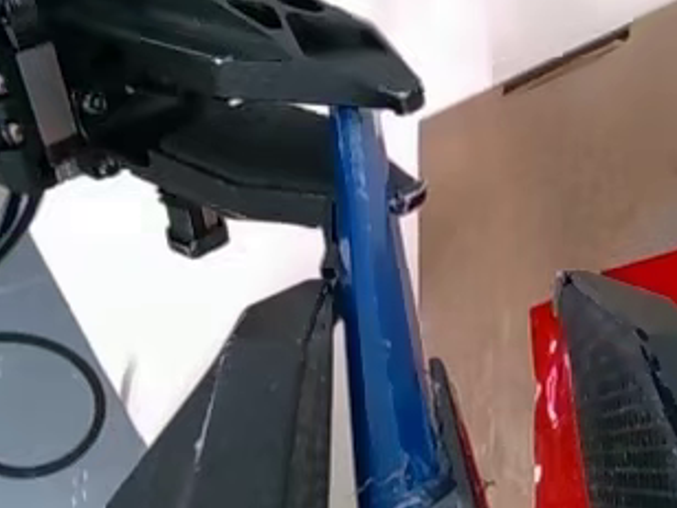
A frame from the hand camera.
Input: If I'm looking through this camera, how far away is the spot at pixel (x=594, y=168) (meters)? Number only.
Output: 0.178
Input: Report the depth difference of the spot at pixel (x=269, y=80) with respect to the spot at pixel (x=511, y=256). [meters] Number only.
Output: -0.056
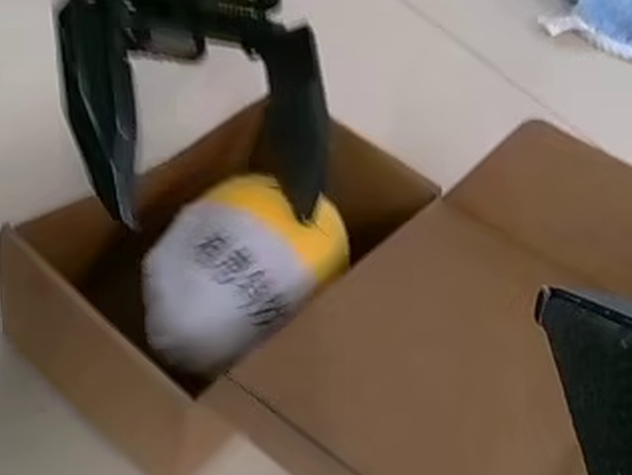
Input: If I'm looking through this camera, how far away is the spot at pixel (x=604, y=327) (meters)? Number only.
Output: 0.091
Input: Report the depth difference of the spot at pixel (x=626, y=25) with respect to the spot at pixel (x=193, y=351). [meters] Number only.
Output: 0.309
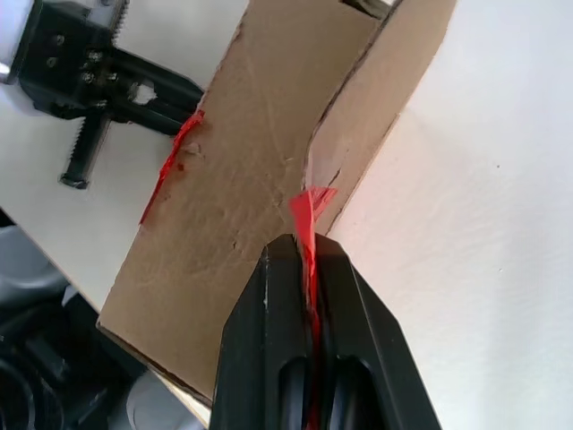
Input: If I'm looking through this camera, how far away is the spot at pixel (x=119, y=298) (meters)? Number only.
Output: 0.115
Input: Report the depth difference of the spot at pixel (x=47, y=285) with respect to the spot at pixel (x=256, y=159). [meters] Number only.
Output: 0.282
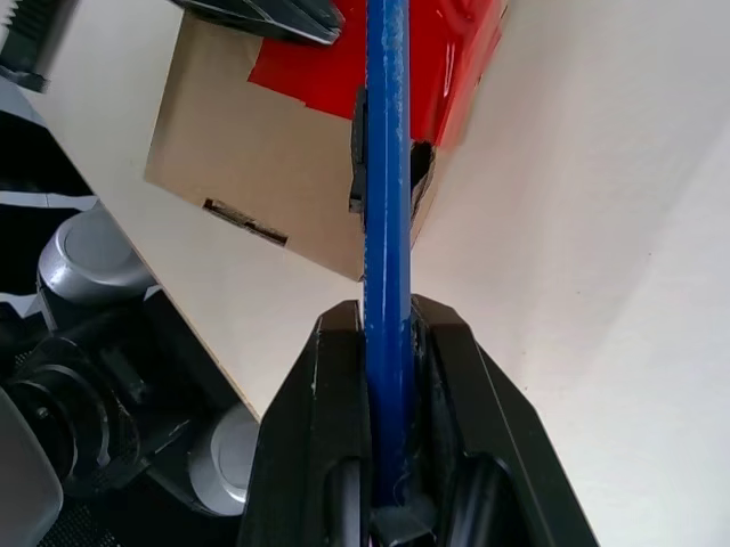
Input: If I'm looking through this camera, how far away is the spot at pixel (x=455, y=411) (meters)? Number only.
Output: 0.061
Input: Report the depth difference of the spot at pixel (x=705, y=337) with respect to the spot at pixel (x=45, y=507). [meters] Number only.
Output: -0.052
